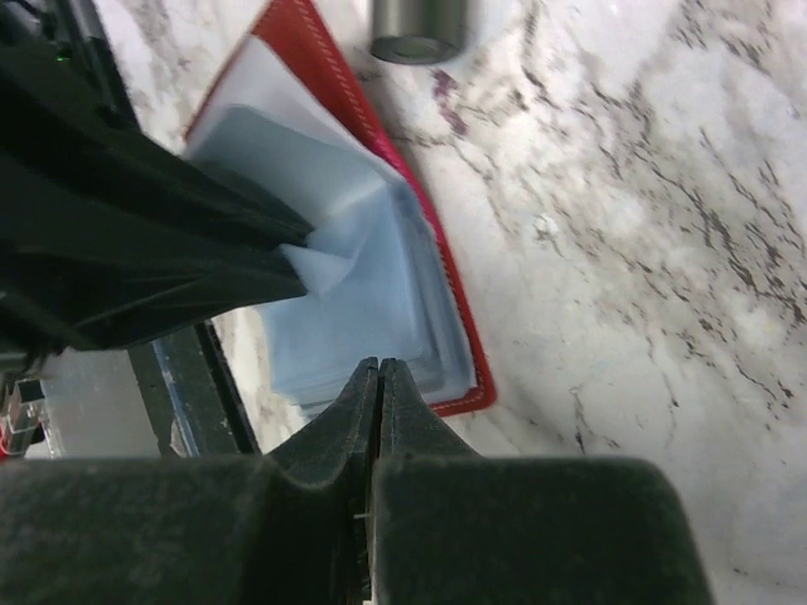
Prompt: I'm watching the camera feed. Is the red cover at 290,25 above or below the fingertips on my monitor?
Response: Above.

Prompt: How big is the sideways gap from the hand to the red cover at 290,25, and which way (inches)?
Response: Left: 1.6 inches.

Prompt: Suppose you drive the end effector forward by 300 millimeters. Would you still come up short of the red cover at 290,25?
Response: No.

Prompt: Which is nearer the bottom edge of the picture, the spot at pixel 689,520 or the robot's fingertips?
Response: The spot at pixel 689,520.

